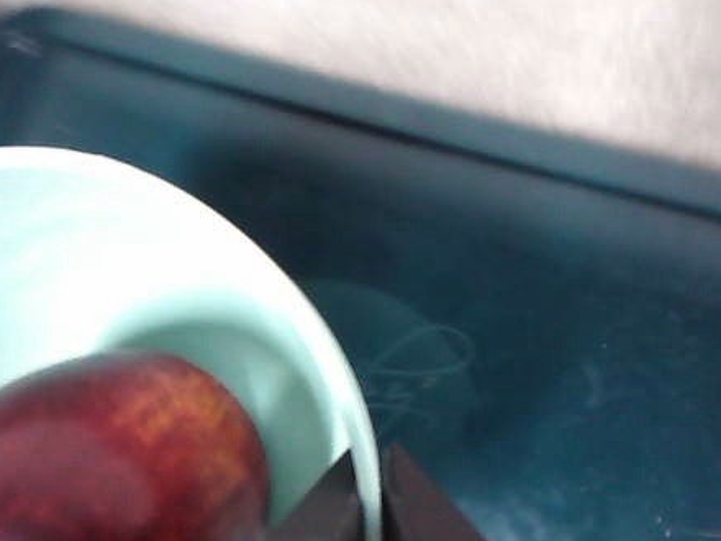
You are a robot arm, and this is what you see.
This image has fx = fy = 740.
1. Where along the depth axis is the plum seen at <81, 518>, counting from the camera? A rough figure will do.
4 inches
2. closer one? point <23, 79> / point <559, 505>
point <559, 505>
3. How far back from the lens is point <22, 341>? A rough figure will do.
6 inches
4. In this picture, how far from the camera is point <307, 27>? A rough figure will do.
9 inches
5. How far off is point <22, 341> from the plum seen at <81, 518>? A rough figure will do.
2 inches
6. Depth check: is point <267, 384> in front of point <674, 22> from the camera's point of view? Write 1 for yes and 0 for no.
1
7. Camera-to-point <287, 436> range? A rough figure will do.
6 inches
